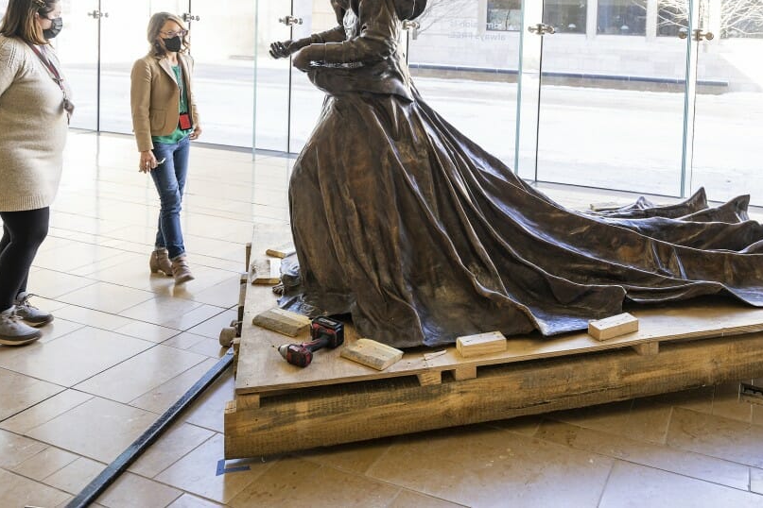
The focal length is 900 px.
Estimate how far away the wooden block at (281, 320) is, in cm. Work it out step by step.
Edge pixels: (256, 315), (308, 331)
True size ≈ 21.0 cm
Apparent size = √((308 − 256)² + (331 − 315)²) = 54 px
Distance = focal length × true size ÷ apparent size = 900 × 21.0 ÷ 54 = 350.0 cm
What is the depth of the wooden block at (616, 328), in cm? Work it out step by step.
Edge pixels: (587, 333), (638, 321)
True size ≈ 19.6 cm
Apparent size = √((638 − 587)² + (333 − 321)²) = 52 px
Distance = focal length × true size ÷ apparent size = 900 × 19.6 ÷ 52 = 339.2 cm
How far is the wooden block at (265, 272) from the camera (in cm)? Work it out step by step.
Edge pixels: (250, 271), (280, 271)
True size ≈ 13.9 cm
Apparent size = 280 − 250 = 30 px
Distance = focal length × true size ÷ apparent size = 900 × 13.9 ÷ 30 = 417.0 cm
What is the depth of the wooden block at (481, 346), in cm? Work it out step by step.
Edge pixels: (455, 348), (506, 340)
True size ≈ 18.5 cm
Apparent size = √((506 − 455)² + (348 − 340)²) = 52 px
Distance = focal length × true size ÷ apparent size = 900 × 18.5 ÷ 52 = 320.2 cm
